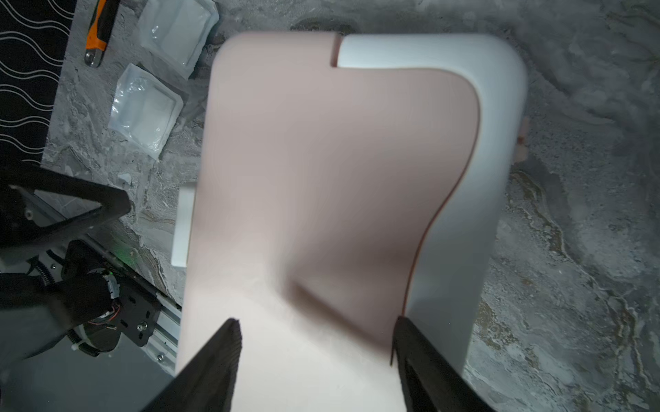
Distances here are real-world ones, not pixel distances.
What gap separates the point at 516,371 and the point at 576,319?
0.070 meters

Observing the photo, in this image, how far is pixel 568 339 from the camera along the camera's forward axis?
0.212m

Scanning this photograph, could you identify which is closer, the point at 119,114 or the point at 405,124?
the point at 405,124

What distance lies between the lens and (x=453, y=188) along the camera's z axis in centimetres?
9.5

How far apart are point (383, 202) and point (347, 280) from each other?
38mm

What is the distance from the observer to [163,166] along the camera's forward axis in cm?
32.6

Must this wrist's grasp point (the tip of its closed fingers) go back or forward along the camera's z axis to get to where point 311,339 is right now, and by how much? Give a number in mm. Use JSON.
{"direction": "forward", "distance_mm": 19}

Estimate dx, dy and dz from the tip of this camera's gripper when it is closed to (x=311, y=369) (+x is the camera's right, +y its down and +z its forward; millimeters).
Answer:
(-5, 27, 19)

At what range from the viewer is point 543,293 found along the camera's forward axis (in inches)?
8.52

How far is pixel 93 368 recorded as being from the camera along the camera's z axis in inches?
14.93

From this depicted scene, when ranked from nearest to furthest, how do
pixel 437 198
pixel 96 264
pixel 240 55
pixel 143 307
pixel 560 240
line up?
pixel 437 198
pixel 240 55
pixel 560 240
pixel 143 307
pixel 96 264

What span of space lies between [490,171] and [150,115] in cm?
40.0

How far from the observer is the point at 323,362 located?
0.113m

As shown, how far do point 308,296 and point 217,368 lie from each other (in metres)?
0.048

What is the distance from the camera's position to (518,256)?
22.1 centimetres

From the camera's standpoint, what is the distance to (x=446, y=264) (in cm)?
9.8

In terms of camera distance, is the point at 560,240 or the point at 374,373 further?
the point at 560,240

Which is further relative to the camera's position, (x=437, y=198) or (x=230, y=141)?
(x=230, y=141)

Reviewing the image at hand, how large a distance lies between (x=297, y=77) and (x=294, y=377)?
0.139m

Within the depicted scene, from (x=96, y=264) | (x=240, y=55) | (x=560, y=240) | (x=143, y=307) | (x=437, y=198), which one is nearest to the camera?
(x=437, y=198)

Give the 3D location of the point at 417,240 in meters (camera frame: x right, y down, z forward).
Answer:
(0.042, 0.016, 0.100)

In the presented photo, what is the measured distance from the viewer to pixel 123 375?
363 mm

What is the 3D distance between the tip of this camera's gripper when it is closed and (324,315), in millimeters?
17

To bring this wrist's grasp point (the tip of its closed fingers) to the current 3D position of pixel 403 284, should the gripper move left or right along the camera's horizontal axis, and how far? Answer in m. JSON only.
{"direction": "right", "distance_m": 0.036}

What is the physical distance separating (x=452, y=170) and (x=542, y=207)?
0.642 feet

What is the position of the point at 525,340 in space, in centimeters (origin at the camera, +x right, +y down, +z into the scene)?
(19.7, 12.4, 22.1)

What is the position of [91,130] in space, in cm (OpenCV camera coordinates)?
(-35.7, -10.3, 35.9)
